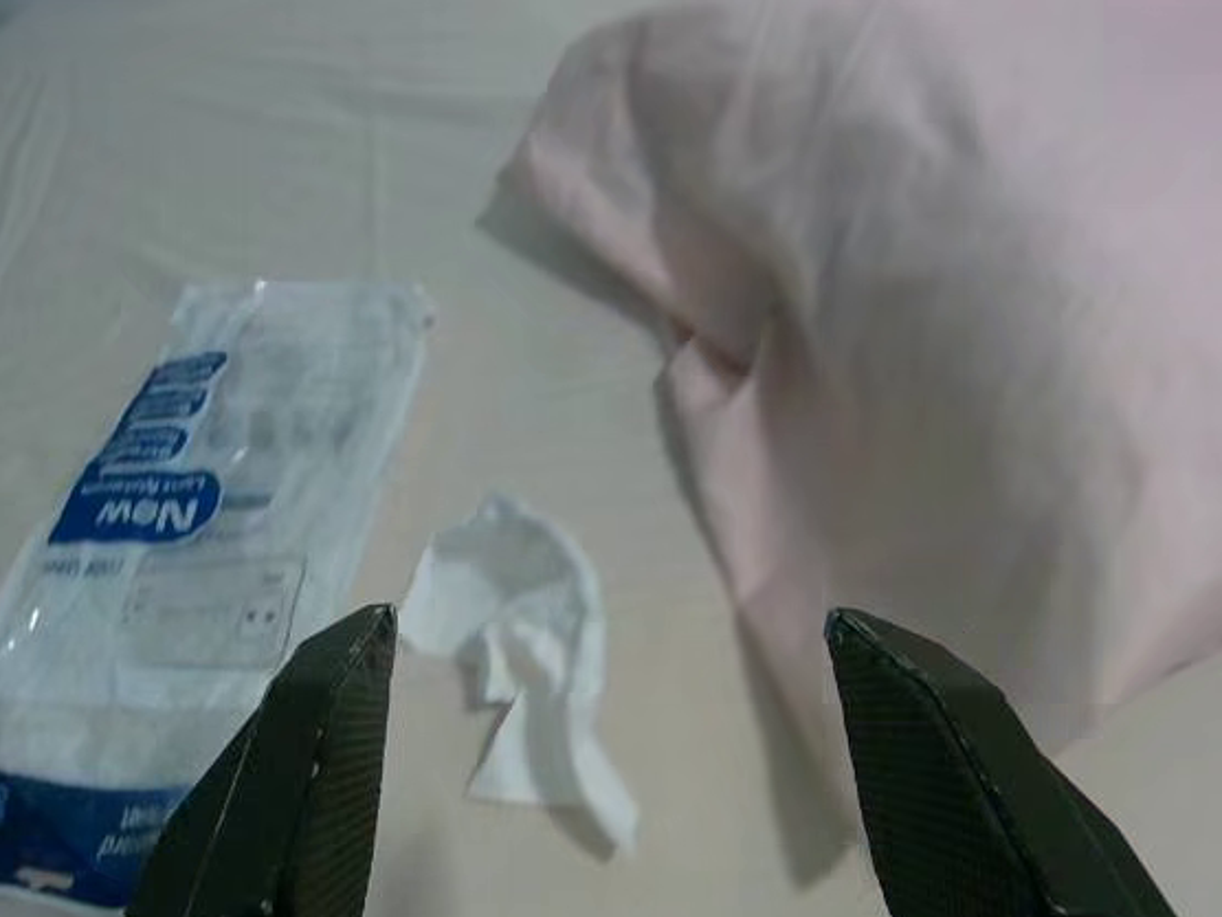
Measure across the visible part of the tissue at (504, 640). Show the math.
Actual size ≈ 11.4 cm
Edges: (482, 507), (533, 806)
Apparent size = √((533 − 482)² + (806 − 507)²) = 303 px
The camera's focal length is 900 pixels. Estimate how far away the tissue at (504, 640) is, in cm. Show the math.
Distance from the camera = focal length × actual size / apparent size = 900 × 11.4 / 303 = 33.9 cm
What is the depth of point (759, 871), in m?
0.304
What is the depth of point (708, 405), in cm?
39.8
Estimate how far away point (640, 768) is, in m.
0.326
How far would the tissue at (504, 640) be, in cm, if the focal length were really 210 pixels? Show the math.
Distance from the camera = focal length × actual size / apparent size = 210 × 11.4 / 303 = 7.9 cm
